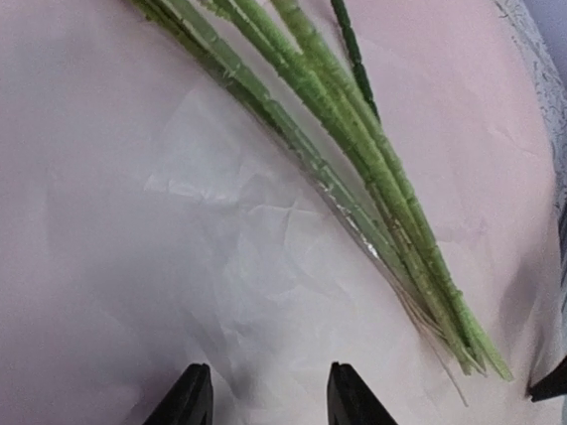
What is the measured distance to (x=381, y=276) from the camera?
14.2 centimetres

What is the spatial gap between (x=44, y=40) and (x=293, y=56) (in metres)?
0.09

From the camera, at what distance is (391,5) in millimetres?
177

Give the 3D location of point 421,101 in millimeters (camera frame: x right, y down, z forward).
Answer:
(78, -62, 173)

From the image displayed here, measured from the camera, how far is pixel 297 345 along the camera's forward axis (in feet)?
0.39

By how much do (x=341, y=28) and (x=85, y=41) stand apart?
11.2 cm

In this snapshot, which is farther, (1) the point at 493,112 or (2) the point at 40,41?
(1) the point at 493,112

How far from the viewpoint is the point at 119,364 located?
8.8 centimetres

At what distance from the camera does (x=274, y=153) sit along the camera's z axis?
0.402 feet

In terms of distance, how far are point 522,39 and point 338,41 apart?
394 millimetres

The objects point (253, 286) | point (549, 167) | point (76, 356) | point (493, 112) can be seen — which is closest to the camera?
point (76, 356)

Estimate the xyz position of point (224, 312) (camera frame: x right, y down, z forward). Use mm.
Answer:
(-19, 33, 107)

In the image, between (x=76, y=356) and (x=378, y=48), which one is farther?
(x=378, y=48)

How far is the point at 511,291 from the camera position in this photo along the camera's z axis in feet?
0.68

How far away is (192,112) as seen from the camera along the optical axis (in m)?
0.11

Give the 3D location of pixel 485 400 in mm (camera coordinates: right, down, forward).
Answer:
(139, 128, 179)

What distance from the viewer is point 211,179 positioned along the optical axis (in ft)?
0.36

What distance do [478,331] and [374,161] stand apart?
0.437ft

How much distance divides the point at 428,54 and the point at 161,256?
0.20 m

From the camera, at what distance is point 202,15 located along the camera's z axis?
0.10 meters

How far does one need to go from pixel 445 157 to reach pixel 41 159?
0.19m

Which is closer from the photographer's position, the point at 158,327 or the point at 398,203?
the point at 158,327

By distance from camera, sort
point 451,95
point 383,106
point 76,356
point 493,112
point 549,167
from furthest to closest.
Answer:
point 549,167 → point 493,112 → point 451,95 → point 383,106 → point 76,356
